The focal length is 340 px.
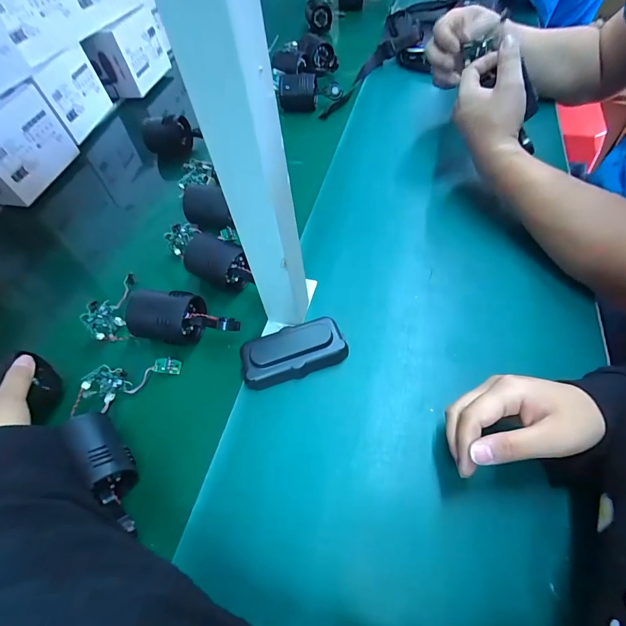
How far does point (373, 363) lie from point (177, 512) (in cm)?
23.4

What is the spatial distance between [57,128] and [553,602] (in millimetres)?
838

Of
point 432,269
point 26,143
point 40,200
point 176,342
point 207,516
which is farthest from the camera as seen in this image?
point 40,200

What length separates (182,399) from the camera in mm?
367

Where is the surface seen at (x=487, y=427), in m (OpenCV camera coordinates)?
(0.128, 0.084, 0.251)

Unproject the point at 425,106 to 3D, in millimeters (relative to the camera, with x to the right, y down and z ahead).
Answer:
(203, -372, 618)

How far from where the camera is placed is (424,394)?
335 mm

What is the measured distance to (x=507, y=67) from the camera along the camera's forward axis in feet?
1.246

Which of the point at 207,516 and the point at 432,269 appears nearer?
the point at 207,516

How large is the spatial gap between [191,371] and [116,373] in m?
0.072

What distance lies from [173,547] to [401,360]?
269 mm

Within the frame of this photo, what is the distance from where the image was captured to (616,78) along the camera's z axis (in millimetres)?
548

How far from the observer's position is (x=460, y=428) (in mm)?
257

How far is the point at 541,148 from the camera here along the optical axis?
24.11 inches

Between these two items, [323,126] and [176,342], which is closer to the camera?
[176,342]

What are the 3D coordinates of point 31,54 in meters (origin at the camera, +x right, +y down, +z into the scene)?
(-0.420, -0.386, 0.512)

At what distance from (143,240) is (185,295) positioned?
0.459m

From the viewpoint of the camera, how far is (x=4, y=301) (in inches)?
23.32

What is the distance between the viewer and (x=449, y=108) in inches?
23.85

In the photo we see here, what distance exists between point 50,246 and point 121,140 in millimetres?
281

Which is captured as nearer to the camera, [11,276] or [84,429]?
[84,429]

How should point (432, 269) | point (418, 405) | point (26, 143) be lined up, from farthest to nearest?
1. point (26, 143)
2. point (432, 269)
3. point (418, 405)

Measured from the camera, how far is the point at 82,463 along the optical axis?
0.883ft
